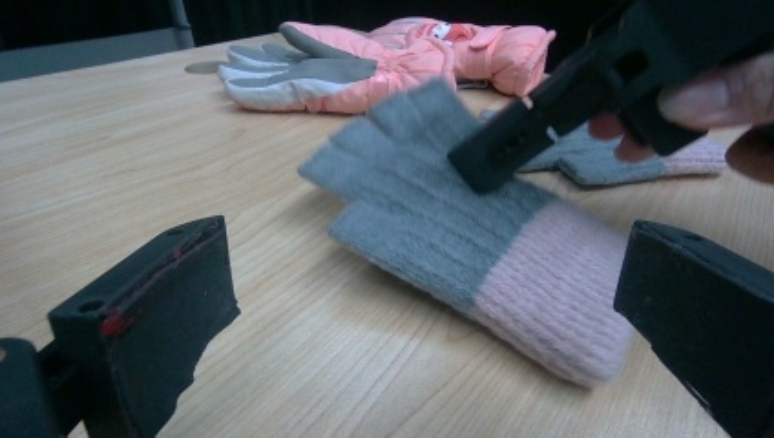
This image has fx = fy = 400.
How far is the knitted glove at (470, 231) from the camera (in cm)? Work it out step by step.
Real size ~ 15.4 cm
Edges: (348, 126), (621, 360)
Size in the image = sqrt((621 - 348)**2 + (360 - 126)**2) = 360 px
Distance = focal length * real size / size in the image = 400 * 15.4 / 360 = 17.1 cm
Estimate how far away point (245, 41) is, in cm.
52.5
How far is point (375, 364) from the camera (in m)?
0.14
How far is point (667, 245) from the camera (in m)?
0.08
